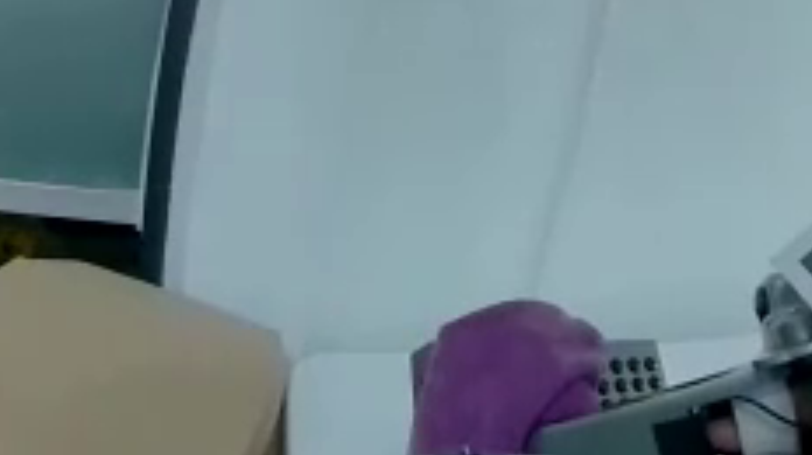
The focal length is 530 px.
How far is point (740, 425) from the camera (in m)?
0.165
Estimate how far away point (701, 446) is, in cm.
17.0
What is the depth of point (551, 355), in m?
0.223
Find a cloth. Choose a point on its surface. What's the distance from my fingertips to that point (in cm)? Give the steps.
Where the fingertips would meet: at (497, 454), depth ≈ 11.0 cm
Cloth: at (505, 372), depth ≈ 22.4 cm
Ahead = object depth - fingertip depth = 22.4 - 11.0 = 11.4 cm
Right of the fingertips ≈ 1.2 cm
Down from the fingertips ≈ 1.7 cm
Distance = √(ahead² + right² + down²) = √(11.4² + 1.2² + 1.7²) = 11.6 cm
